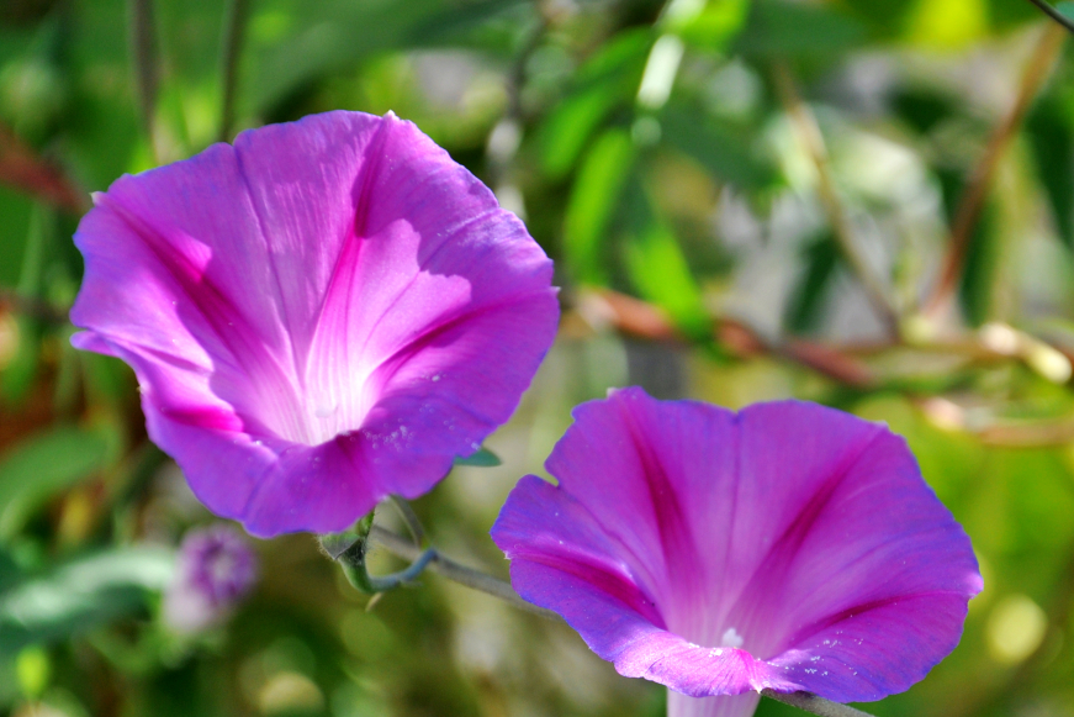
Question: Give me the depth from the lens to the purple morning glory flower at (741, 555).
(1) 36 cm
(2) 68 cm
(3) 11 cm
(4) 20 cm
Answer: (4)

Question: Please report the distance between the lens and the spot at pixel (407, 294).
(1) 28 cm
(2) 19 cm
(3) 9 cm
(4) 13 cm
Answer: (2)

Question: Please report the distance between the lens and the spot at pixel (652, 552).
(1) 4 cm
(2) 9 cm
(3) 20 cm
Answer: (3)

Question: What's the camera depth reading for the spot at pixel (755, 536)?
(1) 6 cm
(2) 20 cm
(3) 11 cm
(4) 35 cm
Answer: (2)

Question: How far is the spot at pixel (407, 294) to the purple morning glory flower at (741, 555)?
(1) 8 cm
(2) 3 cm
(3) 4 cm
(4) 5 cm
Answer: (4)

